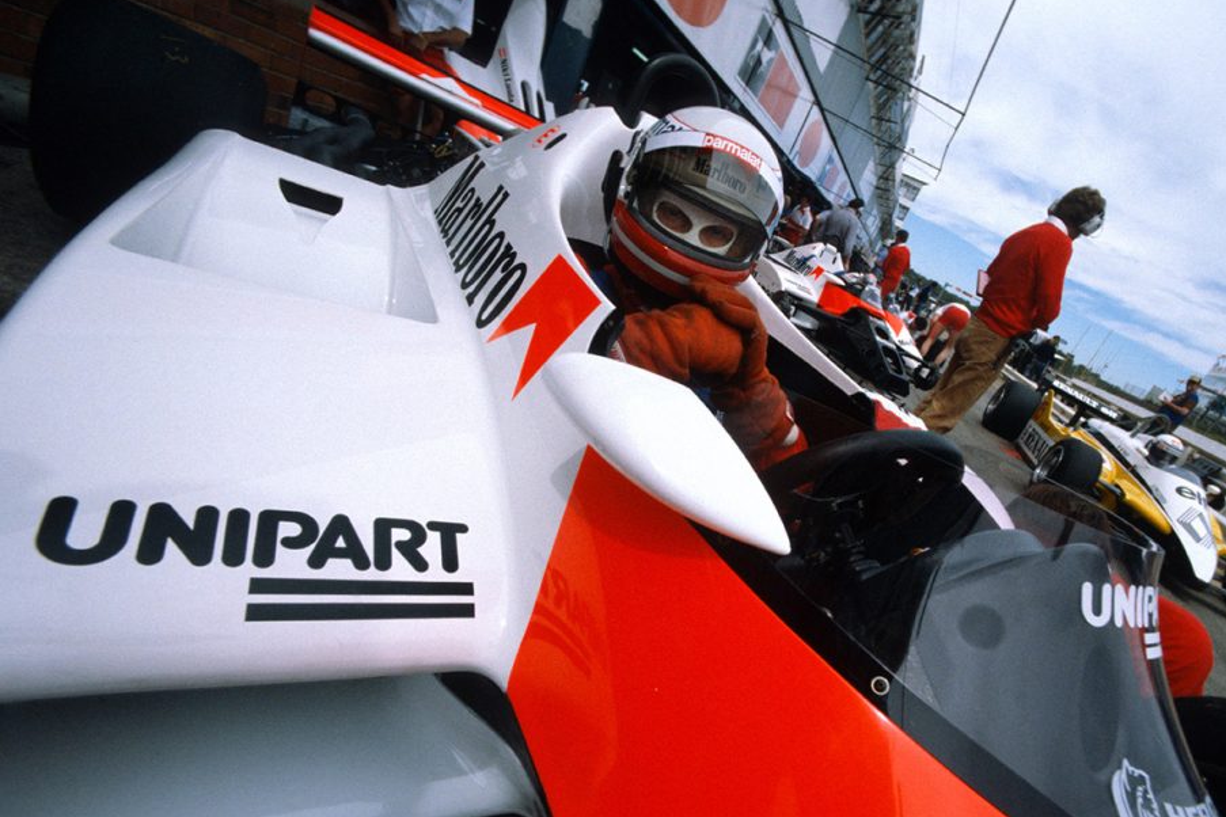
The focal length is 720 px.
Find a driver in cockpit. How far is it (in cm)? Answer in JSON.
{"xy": [701, 269], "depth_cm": 128.6}
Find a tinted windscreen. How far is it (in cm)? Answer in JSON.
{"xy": [1054, 676], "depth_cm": 80.1}
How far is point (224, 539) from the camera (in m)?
0.807
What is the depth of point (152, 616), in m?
0.742
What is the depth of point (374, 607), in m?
0.829
